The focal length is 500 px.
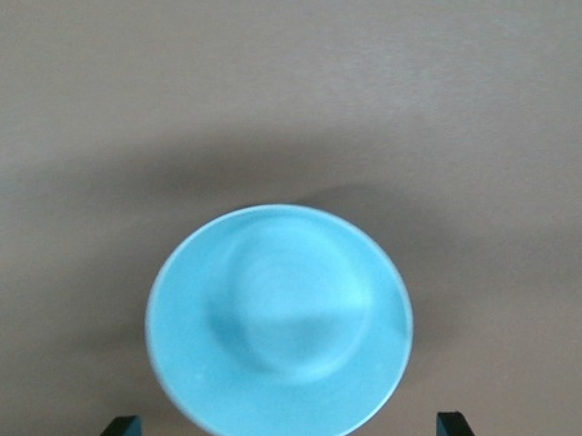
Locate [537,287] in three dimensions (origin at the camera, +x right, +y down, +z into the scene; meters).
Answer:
(0.136, 0.038, 0.265)

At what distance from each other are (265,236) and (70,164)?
0.350ft

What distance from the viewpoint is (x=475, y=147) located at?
0.25 m

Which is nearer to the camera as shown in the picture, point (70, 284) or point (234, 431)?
point (234, 431)

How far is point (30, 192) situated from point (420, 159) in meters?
0.20

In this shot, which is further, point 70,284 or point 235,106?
point 70,284

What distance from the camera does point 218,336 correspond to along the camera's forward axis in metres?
0.28

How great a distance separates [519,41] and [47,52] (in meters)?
0.23

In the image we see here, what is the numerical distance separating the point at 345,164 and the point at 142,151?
0.10 meters

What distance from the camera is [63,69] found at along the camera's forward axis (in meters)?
0.26

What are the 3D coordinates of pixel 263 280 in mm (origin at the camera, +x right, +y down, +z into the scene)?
(-14, 34, 272)

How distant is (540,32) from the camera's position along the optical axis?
0.793 feet

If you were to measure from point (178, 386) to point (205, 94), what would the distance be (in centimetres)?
14.6

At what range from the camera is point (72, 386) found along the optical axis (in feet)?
0.95

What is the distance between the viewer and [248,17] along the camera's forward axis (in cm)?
24.9

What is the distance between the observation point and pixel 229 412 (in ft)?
0.84

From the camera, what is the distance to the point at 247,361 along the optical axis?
27.8cm

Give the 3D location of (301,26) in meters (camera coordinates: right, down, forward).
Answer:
(0.005, -0.093, 0.248)

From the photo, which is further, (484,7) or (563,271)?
(563,271)

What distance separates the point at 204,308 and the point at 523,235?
0.18 m

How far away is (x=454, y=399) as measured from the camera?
279mm
